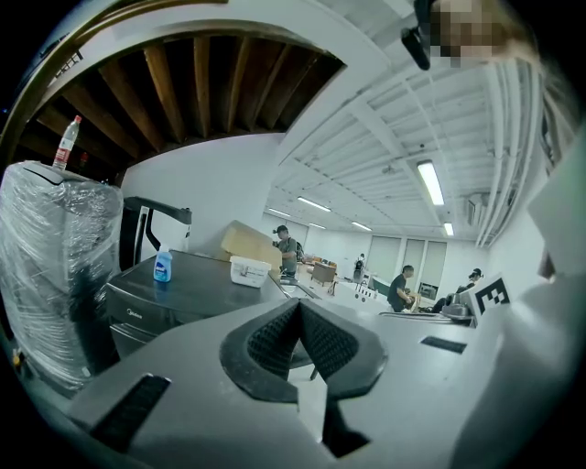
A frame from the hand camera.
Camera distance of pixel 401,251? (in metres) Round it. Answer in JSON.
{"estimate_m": 4.28}

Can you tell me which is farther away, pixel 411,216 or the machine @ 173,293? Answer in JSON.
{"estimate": "pixel 411,216"}

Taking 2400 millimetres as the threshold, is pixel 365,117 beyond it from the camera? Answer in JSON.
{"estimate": false}

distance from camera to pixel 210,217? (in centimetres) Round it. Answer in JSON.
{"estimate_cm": 145}

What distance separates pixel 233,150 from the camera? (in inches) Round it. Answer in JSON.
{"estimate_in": 58}

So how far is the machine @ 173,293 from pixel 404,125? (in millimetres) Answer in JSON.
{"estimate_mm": 2251}

